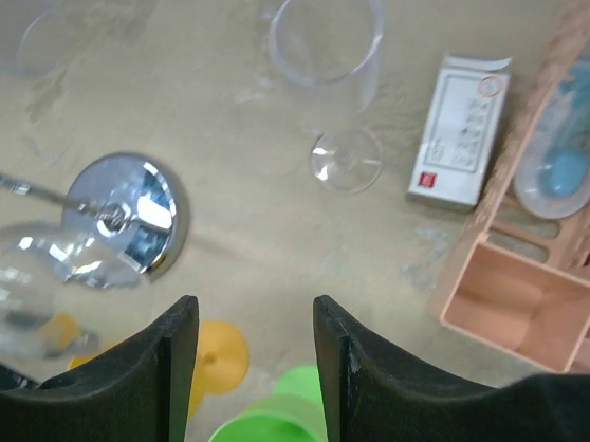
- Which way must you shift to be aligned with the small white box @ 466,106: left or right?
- right
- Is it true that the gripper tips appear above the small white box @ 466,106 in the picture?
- no
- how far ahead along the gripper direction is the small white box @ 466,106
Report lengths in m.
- 0.233 meters
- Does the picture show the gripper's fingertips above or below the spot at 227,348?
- above
